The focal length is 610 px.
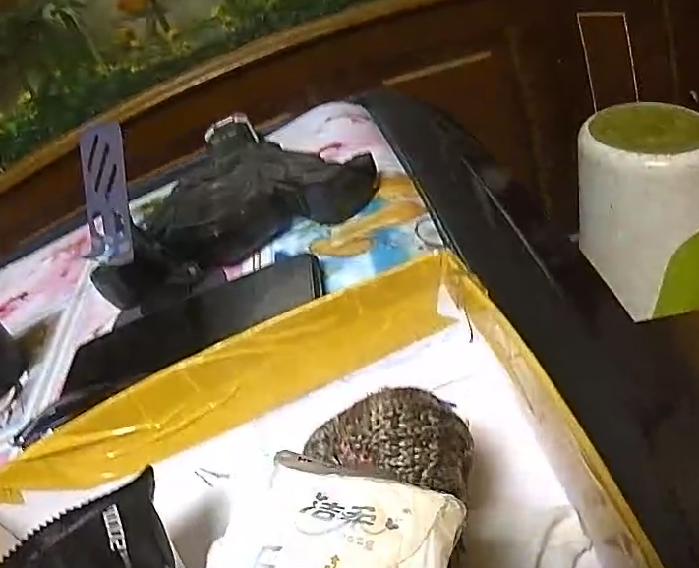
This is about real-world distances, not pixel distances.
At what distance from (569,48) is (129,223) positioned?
3.710 ft

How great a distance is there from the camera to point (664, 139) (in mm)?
906

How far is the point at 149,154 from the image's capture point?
3.900ft

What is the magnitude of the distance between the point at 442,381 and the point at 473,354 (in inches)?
0.61

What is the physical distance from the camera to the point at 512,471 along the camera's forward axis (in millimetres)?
178

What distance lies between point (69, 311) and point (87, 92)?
951 millimetres

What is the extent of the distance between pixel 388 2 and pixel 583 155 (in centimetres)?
47.6

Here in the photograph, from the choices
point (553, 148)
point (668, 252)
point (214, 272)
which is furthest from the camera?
point (553, 148)

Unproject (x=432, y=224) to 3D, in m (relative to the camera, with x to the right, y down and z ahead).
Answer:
(0.047, -0.035, 0.342)

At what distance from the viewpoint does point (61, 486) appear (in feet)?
0.741

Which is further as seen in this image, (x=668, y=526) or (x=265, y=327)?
(x=265, y=327)

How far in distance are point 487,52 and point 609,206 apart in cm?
43.6

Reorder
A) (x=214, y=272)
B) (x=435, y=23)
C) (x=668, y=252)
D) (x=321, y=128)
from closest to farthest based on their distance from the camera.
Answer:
(x=214, y=272), (x=321, y=128), (x=668, y=252), (x=435, y=23)

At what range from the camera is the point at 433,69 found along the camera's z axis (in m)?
1.183

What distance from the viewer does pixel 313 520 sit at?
4.43 inches

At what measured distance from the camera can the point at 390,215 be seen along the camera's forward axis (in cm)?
36.0

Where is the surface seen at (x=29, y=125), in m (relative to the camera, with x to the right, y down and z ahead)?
(-0.696, -0.394, 1.193)

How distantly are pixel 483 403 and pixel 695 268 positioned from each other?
916 mm

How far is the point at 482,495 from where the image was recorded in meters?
0.174

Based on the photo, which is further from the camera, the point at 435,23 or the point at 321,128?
the point at 435,23

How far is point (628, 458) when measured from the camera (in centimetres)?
18.1

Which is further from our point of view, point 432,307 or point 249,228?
point 249,228

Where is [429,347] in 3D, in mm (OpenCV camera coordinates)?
(30, 24, 228)
